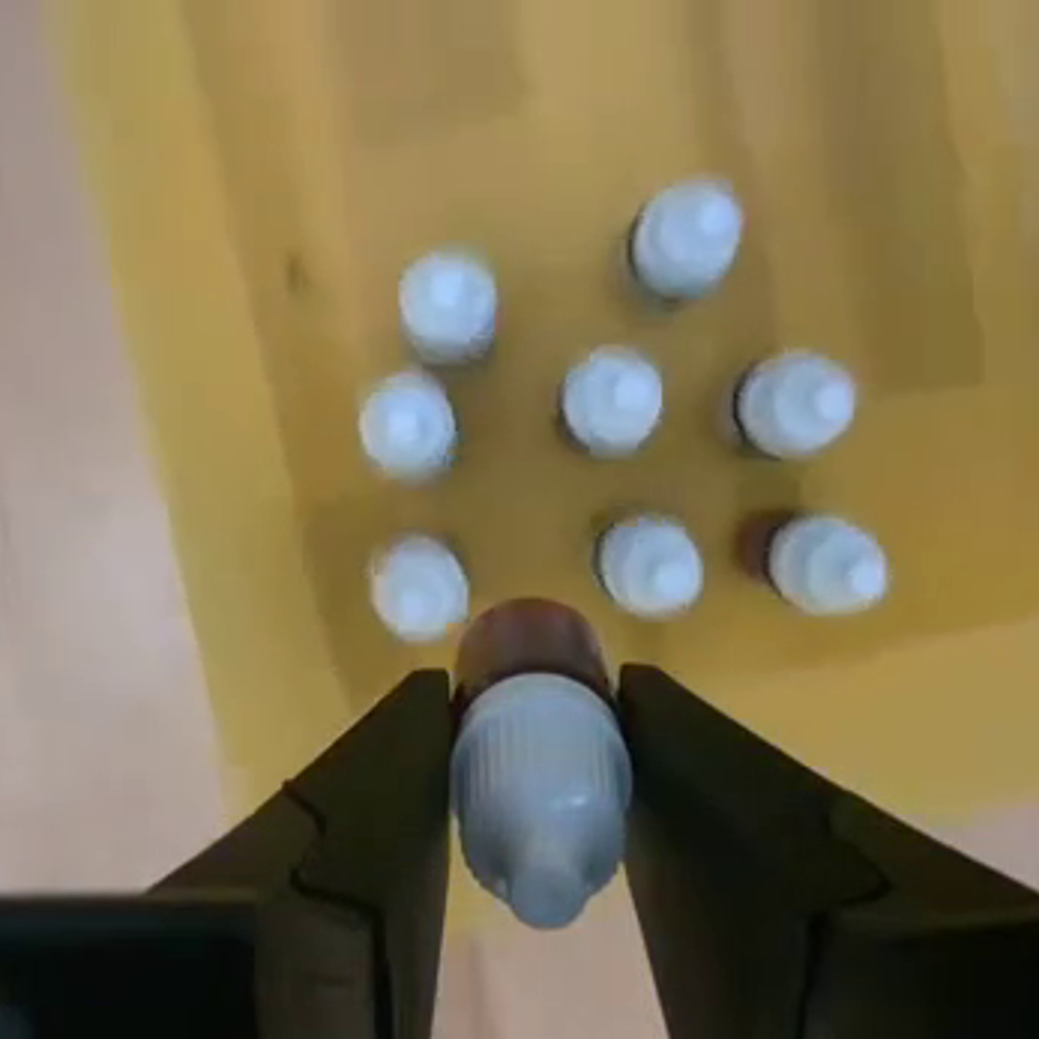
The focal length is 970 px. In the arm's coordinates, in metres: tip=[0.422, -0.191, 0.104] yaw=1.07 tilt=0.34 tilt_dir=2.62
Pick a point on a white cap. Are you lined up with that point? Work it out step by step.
White cap: pixel (543, 768)
Going straight down, the gripper lands at: (543, 717)
Gap right in the image ≈ -0.002 m
Gap up in the image ≈ 0.000 m
Image right, in the arm's axes = (cos(yaw), sin(yaw)) = (cos(1.07), sin(1.07)) = (0.480, 0.877)
Image up, in the arm's axes = (-sin(yaw), cos(yaw)) = (-0.877, 0.480)
Move = gap right · image right + gap up · image up = -0.002 · (0.480, 0.877) + 0.000 · (-0.877, 0.480) = (-0.001, -0.002) m
Target = tip + move = (0.422, -0.191) + (-0.001, -0.002) = (0.421, -0.193) m
Distance to move = √((-0.001)² + (-0.002)²) = 0.002 m
Lined up (within 0.02 m)? 0.002 < 0.02, so yes
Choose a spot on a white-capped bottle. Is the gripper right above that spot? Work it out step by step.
White-capped bottle: pixel (615, 387)
Going straight down, the gripper lands at: (543, 717)
Gap right in the image ≈ 0.019 m
Gap up in the image ≈ 0.047 m
Image right, in the arm's axes = (cos(yaw), sin(yaw)) = (cos(1.07), sin(1.07)) = (0.480, 0.877)
Image up, in the arm's axes = (-sin(yaw), cos(yaw)) = (-0.877, 0.480)
Move = gap right · image right + gap up · image up = 0.019 · (0.480, 0.877) + 0.047 · (-0.877, 0.480) = (-0.032, 0.039) m
Target = tip + move = (0.422, -0.191) + (-0.032, 0.039) = (0.390, -0.152) m
Distance to move = √((-0.032)² + 0.039²) = 0.050 m
Lined up (within 0.02 m)? 0.050 ≥ 0.02, so no
